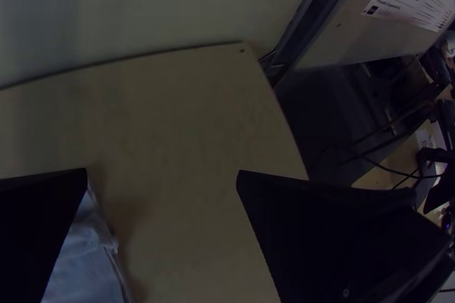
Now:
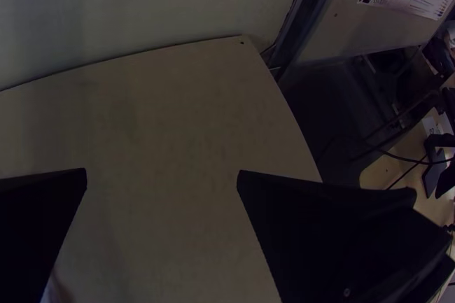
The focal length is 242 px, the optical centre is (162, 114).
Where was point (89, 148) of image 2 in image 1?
[81, 159]
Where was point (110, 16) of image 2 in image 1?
[106, 19]
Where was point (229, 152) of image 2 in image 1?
[224, 167]
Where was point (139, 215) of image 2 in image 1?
[131, 228]
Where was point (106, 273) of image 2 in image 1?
[97, 284]
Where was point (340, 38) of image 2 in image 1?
[340, 47]
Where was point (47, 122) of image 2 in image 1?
[38, 128]
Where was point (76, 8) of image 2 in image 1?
[70, 11]
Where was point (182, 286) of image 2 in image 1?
[172, 298]
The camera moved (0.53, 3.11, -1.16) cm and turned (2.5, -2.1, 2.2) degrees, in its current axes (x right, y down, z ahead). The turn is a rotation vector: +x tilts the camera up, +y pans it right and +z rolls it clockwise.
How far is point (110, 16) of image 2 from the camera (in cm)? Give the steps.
In image 1: (106, 19)
Lens distortion: too large to triangulate
Depth by eye: about 34.4 cm
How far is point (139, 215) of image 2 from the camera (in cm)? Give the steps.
In image 1: (131, 228)
Lens distortion: too large to triangulate
Depth by eye: about 29.0 cm
